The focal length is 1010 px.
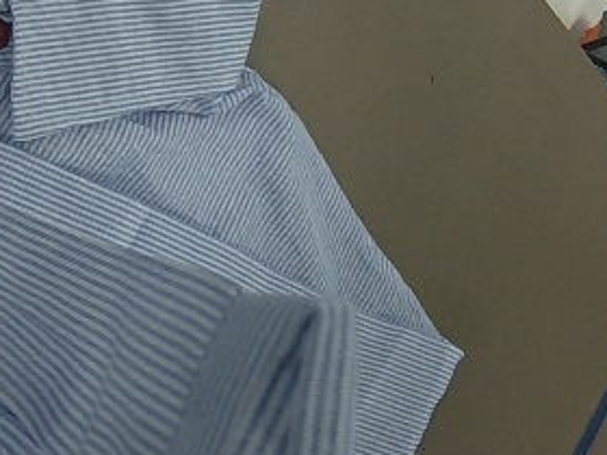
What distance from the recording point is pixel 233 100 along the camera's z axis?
0.402 m

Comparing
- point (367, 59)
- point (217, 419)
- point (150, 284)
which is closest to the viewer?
point (217, 419)

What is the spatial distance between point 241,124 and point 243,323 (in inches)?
8.74

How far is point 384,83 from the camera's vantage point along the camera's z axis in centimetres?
46.1

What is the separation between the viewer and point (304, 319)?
0.602ft

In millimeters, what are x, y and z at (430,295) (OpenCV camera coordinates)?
(60, 32, 490)

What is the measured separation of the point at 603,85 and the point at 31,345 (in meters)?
0.375

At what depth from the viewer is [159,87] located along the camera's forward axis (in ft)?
1.252

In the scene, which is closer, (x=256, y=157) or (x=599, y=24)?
(x=256, y=157)

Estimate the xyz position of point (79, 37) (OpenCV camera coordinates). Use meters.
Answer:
(-0.082, -0.069, 0.360)

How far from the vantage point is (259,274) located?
0.424 m

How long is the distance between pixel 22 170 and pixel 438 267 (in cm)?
21.8

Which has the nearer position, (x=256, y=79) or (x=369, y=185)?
(x=256, y=79)

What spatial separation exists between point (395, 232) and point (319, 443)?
0.304m

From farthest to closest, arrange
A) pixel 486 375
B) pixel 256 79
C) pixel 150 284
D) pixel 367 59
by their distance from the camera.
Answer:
pixel 486 375, pixel 367 59, pixel 256 79, pixel 150 284

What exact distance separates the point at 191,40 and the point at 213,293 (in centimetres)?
16.8

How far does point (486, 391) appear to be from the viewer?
1.699 feet

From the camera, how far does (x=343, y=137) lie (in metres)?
0.450

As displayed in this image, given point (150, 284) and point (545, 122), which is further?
point (545, 122)

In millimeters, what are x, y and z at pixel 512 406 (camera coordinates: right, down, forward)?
(106, 91, 531)

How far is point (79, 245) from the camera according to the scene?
0.279 meters

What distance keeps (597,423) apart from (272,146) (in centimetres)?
27.1

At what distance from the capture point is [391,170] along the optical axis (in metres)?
0.468
